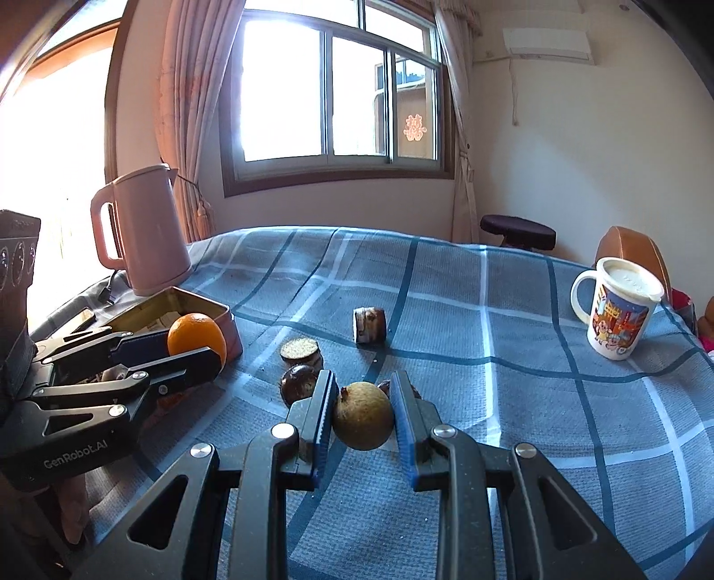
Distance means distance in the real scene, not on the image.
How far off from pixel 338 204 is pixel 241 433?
1.46 metres

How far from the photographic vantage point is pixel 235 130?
0.95 meters

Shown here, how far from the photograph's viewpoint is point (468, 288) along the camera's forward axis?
337mm

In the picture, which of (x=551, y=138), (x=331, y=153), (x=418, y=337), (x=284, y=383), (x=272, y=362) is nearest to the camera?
(x=284, y=383)

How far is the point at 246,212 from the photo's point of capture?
115.1cm

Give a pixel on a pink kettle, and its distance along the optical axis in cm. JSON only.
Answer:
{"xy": [144, 231], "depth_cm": 35.9}

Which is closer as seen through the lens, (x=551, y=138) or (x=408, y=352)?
(x=408, y=352)

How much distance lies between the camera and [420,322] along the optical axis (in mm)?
299

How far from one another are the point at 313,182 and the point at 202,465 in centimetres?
145.4

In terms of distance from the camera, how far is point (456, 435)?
7.4 cm

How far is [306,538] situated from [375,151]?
192.0 centimetres

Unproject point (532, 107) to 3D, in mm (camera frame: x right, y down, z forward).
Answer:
(1429, -1660, 1476)

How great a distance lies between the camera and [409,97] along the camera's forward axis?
161.5 centimetres

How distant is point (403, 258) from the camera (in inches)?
14.90

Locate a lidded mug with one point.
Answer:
[617, 309]

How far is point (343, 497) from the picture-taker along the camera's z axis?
0.14 metres

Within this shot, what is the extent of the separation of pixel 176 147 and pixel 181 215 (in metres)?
0.28

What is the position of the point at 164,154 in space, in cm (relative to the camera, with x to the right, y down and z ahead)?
(-78.1, -61.1, 75.8)

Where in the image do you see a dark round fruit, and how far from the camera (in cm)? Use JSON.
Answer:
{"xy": [298, 385], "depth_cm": 18.7}

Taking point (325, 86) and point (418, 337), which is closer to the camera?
point (418, 337)
